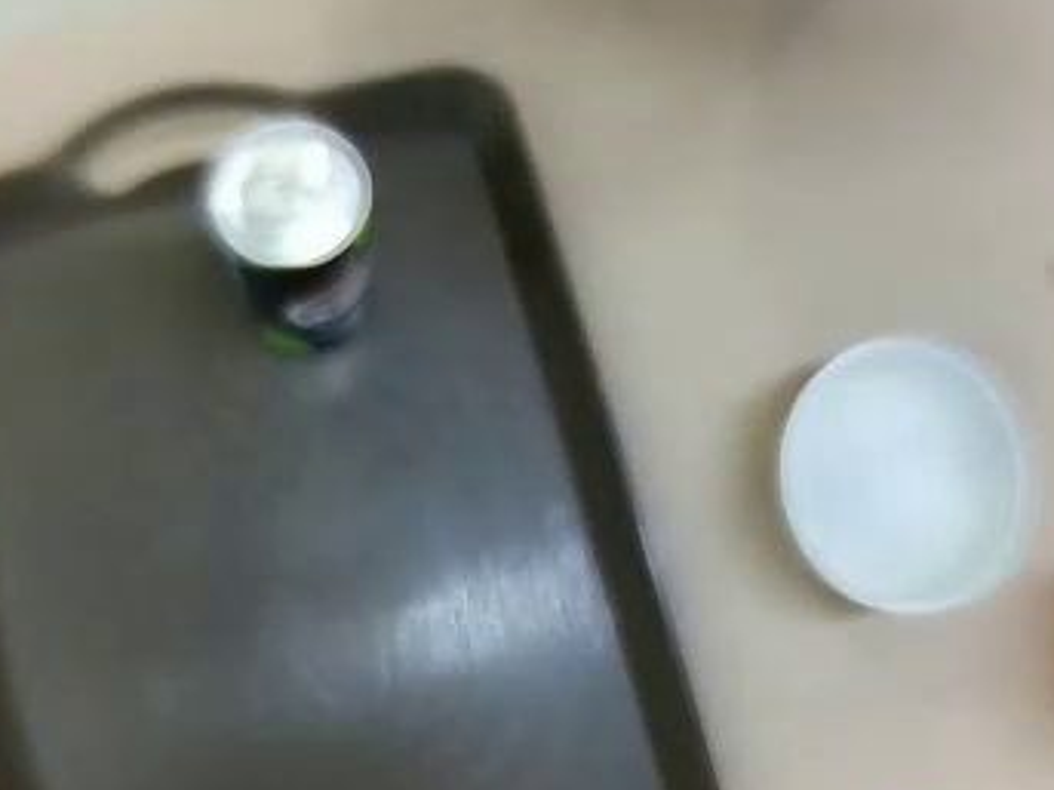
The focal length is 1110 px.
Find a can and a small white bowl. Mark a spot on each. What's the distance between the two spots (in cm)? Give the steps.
Can: pixel (290, 189), depth ≈ 33.9 cm
Small white bowl: pixel (904, 459), depth ≈ 46.1 cm
Gap in the image plane ≈ 25.8 cm
Depth gap = 46.1 - 33.9 = 12.2 cm
Distance = sqrt(gap in the image plane^2 + depth gap^2) = sqrt(25.8^2 + 12.2^2) = 28.5 cm
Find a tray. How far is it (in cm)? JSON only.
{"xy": [302, 625], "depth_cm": 44.1}
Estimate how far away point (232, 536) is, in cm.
44.2
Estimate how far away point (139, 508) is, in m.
0.439
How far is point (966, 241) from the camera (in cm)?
50.2
